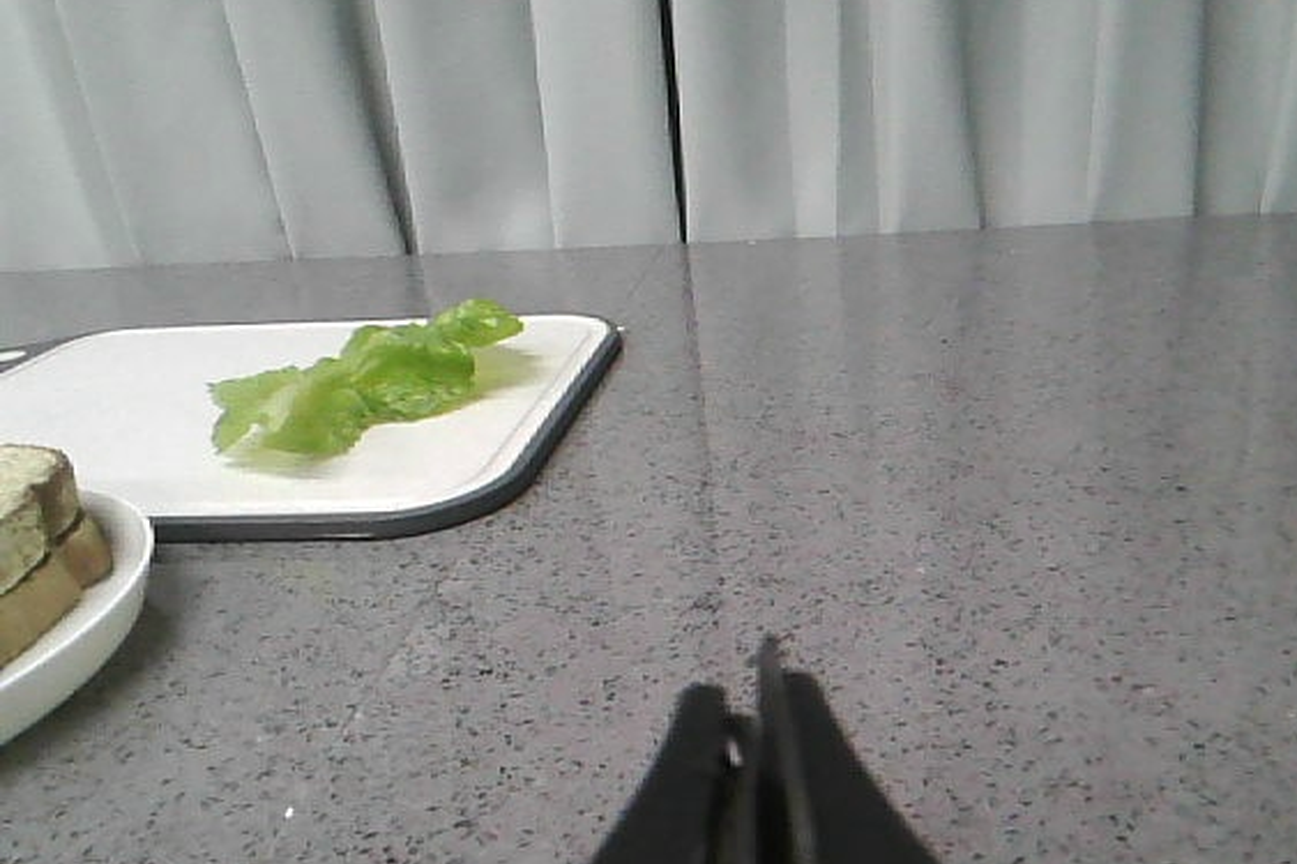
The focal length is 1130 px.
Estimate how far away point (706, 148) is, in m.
0.759
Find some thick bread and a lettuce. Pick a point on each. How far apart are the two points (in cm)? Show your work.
Thick bread: pixel (49, 593), depth ≈ 33.9 cm
Lettuce: pixel (397, 374), depth ≈ 48.5 cm
Difference across the image ≈ 9.6 cm
Depth difference = 48.5 - 33.9 = 14.6 cm
Distance = √(difference across the image² + depth difference²) = √(9.6² + 14.6²) = 17.5 cm
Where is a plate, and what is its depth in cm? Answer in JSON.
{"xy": [38, 680], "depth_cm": 29.0}
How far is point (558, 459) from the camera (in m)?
0.443
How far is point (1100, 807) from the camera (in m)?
0.242
